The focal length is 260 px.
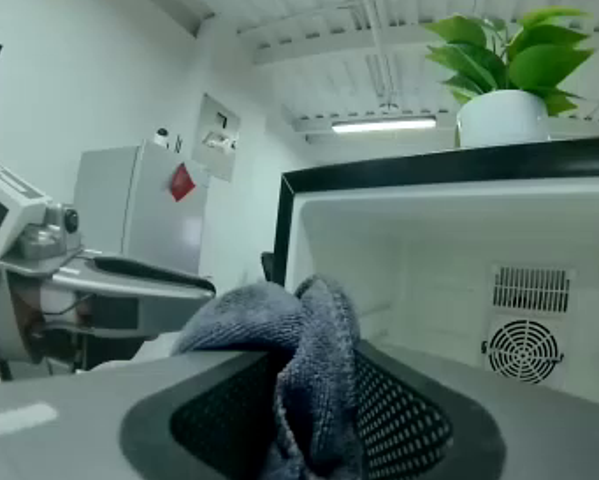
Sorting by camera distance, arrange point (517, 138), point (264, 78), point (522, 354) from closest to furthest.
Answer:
point (517, 138) < point (522, 354) < point (264, 78)

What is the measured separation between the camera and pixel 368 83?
2.57 m

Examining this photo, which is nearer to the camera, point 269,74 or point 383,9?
point 383,9

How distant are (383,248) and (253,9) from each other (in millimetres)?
2394

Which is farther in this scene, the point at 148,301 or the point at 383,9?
the point at 383,9

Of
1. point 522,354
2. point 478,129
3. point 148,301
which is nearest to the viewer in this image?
point 148,301

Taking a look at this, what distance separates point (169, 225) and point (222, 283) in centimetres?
108.2

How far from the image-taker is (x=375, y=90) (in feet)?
8.83

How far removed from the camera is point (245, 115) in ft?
7.53

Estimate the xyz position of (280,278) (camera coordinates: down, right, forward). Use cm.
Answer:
(3.5, -1.8, 24.0)

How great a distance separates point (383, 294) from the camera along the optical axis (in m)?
0.34

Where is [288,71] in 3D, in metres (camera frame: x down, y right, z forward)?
(-1.799, -0.135, 2.507)

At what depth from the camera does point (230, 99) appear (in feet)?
6.89

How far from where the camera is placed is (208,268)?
211.2cm

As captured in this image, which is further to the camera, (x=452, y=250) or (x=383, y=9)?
(x=383, y=9)

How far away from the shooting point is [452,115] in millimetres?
2968

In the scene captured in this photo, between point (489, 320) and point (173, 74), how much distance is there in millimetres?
2274

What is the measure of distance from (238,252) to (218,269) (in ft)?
0.93

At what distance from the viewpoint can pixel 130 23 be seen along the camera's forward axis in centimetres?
129.2

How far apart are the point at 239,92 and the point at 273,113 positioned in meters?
0.59

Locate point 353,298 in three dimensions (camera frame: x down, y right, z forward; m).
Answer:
(0.066, 0.060, 0.293)

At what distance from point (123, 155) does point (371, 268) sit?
1.29 metres

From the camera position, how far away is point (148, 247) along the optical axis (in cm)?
116.8
